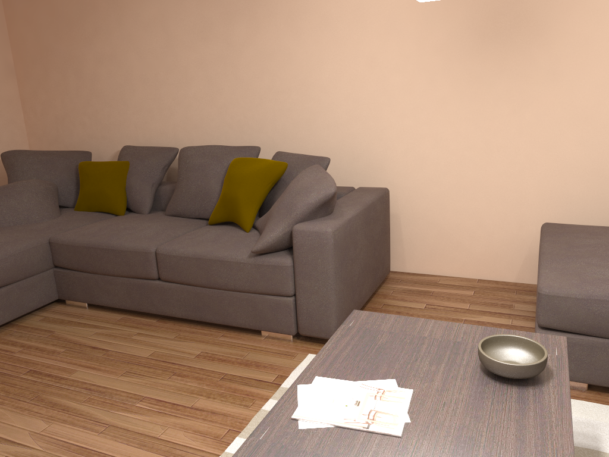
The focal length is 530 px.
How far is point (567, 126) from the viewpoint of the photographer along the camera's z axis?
364 cm

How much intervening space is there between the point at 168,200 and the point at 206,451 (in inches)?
108

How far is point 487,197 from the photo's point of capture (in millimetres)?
3980

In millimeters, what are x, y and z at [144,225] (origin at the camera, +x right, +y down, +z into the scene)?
(-1217, -25, 4019)

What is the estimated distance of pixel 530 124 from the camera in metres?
3.73

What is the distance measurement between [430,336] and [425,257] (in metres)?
2.29

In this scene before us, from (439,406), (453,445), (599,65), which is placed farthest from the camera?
(599,65)

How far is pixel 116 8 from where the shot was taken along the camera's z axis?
16.1 ft

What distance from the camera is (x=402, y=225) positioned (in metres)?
4.31

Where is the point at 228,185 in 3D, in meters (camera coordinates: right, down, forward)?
(-0.56, -0.31, 3.83)

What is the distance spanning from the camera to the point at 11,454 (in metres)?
2.38

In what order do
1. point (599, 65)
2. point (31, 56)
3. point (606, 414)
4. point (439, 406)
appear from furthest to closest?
point (31, 56), point (599, 65), point (606, 414), point (439, 406)

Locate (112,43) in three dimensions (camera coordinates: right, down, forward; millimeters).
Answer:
(-1826, -1763, 5020)

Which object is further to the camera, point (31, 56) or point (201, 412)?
point (31, 56)

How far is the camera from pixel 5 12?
5.47m

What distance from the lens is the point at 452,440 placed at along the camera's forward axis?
1471mm

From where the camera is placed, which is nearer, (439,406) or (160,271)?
(439,406)

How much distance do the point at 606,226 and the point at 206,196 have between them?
2850 mm

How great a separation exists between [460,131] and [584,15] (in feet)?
3.49

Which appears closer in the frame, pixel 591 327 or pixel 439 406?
pixel 439 406

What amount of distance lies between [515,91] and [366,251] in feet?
5.09

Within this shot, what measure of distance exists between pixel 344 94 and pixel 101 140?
266 cm

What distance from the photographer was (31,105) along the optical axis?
5661 millimetres
